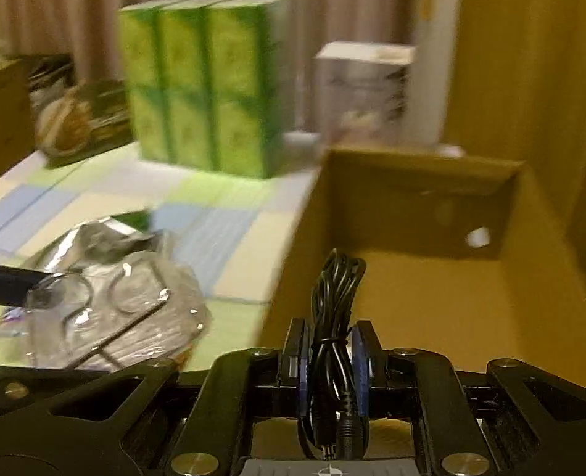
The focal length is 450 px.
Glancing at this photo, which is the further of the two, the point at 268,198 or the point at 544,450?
the point at 268,198

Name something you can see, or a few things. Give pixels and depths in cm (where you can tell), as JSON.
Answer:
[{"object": "cardboard box", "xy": [428, 287], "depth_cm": 47.4}, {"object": "black cable", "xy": [334, 338]}]

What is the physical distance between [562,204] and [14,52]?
2.14 metres

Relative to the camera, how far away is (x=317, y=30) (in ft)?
4.80

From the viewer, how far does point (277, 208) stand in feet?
2.02

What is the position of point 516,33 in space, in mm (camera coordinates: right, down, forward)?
(368, -340, 651)

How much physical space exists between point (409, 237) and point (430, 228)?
0.03 m

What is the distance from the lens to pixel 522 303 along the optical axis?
16.06 inches

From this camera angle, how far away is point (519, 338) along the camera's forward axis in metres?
0.40

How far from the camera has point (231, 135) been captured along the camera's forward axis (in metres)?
0.66

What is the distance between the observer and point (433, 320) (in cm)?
43.5

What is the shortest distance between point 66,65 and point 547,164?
5.425 ft

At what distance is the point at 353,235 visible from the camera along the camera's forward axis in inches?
20.60

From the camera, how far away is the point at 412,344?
0.41 meters

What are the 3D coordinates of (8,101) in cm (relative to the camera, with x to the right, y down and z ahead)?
(-93.9, -43.1, 125.8)

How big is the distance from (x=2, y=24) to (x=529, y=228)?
7.078ft

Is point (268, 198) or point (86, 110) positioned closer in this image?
point (268, 198)

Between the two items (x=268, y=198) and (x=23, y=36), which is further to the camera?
(x=23, y=36)
